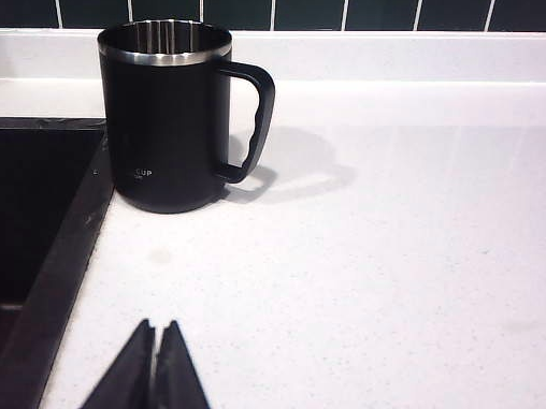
* **the mug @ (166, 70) axial distance ahead of gripper:** 19.5 cm.
